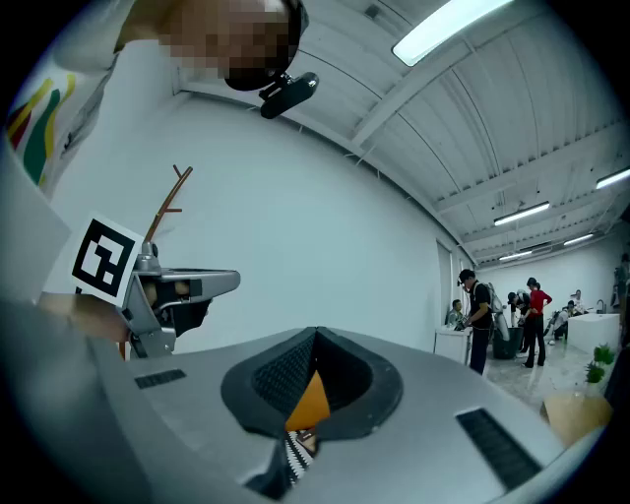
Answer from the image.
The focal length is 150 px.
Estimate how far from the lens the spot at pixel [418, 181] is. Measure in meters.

1.826 m

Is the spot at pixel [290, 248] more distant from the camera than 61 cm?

Yes

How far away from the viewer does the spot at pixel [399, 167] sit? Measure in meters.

1.701 m

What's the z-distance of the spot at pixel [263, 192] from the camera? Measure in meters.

1.005 m

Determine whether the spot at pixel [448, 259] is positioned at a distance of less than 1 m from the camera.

No

